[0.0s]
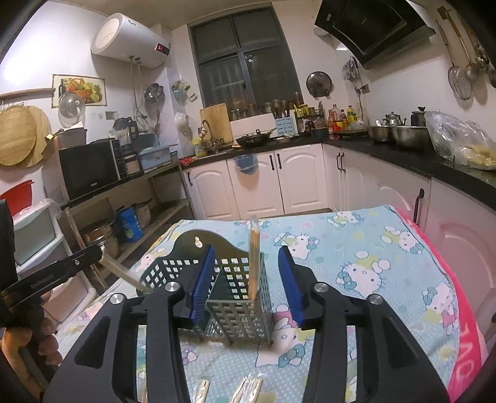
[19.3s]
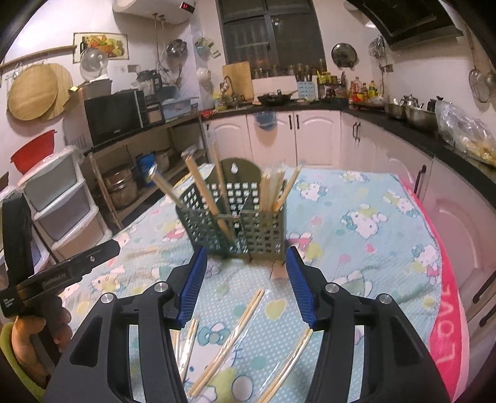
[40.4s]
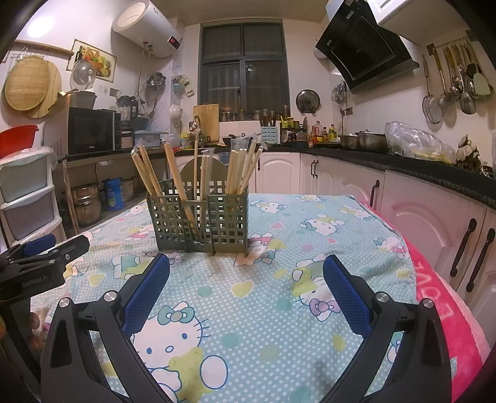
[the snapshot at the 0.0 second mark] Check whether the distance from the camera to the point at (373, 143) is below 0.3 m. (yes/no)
no

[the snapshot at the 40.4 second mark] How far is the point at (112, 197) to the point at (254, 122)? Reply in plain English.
1.74 m or so.

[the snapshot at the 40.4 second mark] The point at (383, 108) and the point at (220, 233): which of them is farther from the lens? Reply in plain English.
I think the point at (383, 108).

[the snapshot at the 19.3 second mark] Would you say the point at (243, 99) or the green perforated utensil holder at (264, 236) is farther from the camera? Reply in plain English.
The point at (243, 99), I'd say.

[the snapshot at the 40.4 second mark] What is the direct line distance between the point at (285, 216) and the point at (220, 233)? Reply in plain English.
It's about 0.22 m.

